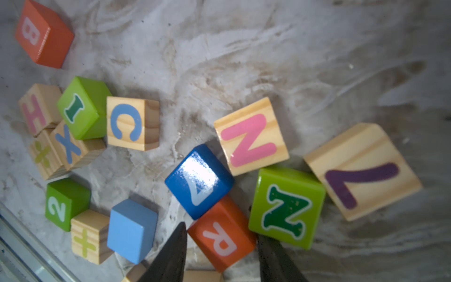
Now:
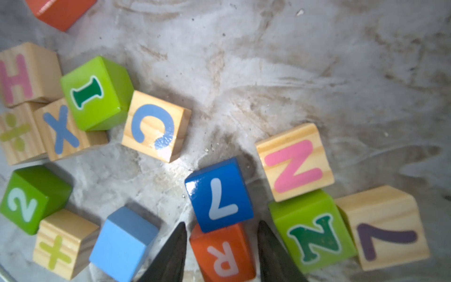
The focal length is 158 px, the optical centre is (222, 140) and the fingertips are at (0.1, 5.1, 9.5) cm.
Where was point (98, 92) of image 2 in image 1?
[81, 105]
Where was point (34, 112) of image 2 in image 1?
[50, 135]
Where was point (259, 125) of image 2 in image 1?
[218, 97]
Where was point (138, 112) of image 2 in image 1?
[113, 113]
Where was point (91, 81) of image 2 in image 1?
[74, 98]
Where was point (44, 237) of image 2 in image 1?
[75, 232]
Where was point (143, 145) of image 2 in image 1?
[123, 140]
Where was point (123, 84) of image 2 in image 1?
[102, 94]
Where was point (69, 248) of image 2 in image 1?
[92, 238]
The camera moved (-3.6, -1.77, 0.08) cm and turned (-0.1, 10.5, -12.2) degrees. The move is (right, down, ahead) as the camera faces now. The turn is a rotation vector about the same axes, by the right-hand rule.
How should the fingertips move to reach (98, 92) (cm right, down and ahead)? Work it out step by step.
In image 1: (81, 105)
Lens distortion: small
Corrected for the turn = (81, 105) rotated by (0.1, -10.5, 12.2) degrees = (32, 59)
Shift in x = 32 − 98 = -66 px
Pixels from centre = 32 − 222 = -190 px
Depth = (focal length × move right − pixels from centre × move ahead) / shift = (158 × (-3.6) − (-190) × 0.08) / (-66) = (-568.8 − (-15.2)) / (-66) = -553.6 / (-66) = 8.4 cm
Right of the camera ≈ -6.6 cm
Down from the camera ≈ -2.3 cm
From the fingertips = (right, down, depth) − fingertips = (-6.6, -2.3, 8.4) − (0.1, 5.1, 9.5) = (-6.7, -7.4, -1.1) cm
Would closing now pinch that exact spot? no
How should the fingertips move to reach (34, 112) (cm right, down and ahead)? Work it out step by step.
In image 1: (50, 135)
Lens distortion: small
Corrected for the turn = (50, 135) rotated by (0.1, -10.5, 12.2) degrees = (-23, 84)
Shift in x = -23 − 34 = -57 px
Pixels from centre = -23 − 222 = -245 px
Depth = (focal length × move right − pixels from centre × move ahead) / shift = (158 × (-3.6) − (-245) × 0.08) / (-57) = (-568.8 − (-19.6)) / (-57) = -549.2 / (-57) = 9.6 cm
Right of the camera = (x − centre x) × depth / focal length = (34 − 222) × 9.6 / 158 = -11.4 cm
Down from the camera = (y − centre y) × depth / focal length = (112 − 140) × 9.6 / 158 = -1.7 cm
From the fingertips = (right, down, depth) − fingertips = (-11.4, -1.7, 9.6) − (0.1, 5.1, 9.5) = (-11.5, -6.8, 0.1) cm
Would closing now pinch that exact spot? no
